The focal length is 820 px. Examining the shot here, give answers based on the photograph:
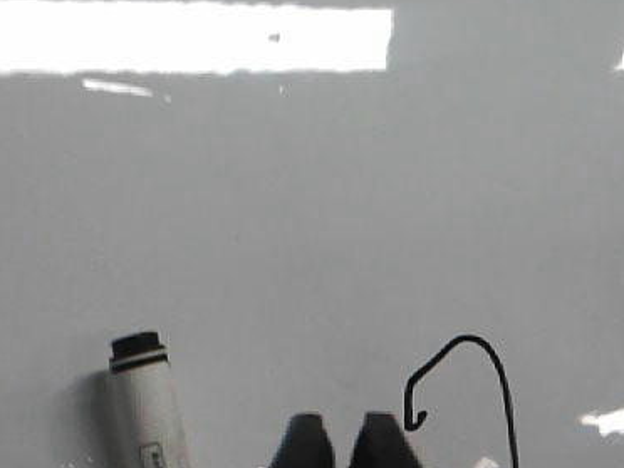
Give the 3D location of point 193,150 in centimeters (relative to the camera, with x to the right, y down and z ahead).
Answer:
(-3.8, -2.7, 27.1)

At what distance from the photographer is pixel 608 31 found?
0.36 meters

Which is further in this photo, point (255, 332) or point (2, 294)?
point (255, 332)

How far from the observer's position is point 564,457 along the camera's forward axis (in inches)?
12.07

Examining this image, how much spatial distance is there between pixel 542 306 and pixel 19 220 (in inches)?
7.51

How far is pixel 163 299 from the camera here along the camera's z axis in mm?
257

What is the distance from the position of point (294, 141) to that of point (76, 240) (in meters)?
0.08

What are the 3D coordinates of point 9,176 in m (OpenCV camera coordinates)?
(-0.088, -0.017, 0.246)

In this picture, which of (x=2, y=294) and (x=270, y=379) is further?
(x=270, y=379)

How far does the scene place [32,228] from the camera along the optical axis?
24.6 cm

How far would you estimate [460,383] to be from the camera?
294 mm

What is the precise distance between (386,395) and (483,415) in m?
0.04

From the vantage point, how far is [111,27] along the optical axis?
0.27 meters

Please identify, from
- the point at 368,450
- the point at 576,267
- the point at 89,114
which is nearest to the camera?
the point at 368,450

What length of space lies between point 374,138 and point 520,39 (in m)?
0.09

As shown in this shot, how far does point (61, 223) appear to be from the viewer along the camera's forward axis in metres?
0.25

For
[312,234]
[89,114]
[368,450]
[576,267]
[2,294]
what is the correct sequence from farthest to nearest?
[576,267] > [312,234] > [89,114] > [2,294] > [368,450]

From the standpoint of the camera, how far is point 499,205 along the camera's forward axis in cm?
31.7

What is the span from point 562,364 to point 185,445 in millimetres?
155

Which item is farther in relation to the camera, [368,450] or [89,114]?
[89,114]

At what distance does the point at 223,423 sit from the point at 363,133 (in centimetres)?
11.3

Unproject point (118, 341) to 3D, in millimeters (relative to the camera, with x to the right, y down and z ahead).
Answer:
(-54, 30, 234)

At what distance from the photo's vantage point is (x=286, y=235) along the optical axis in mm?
278
